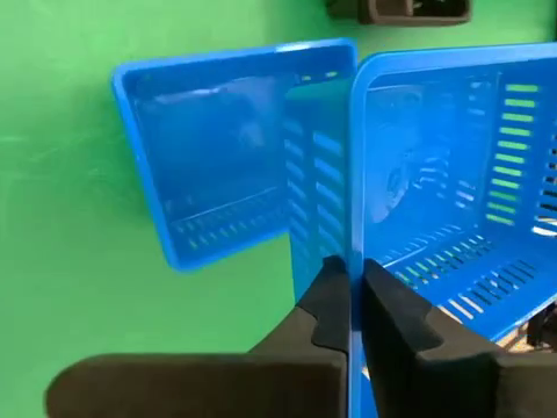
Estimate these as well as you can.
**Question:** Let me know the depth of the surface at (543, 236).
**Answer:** 194 millimetres.

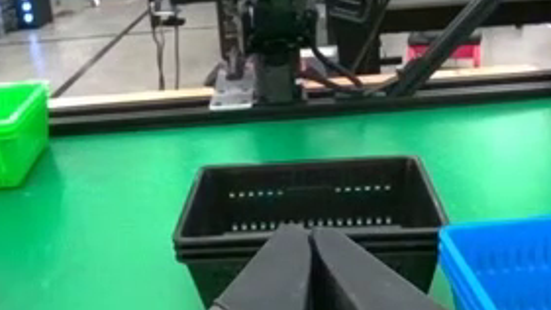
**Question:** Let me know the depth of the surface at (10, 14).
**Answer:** 3773 millimetres.

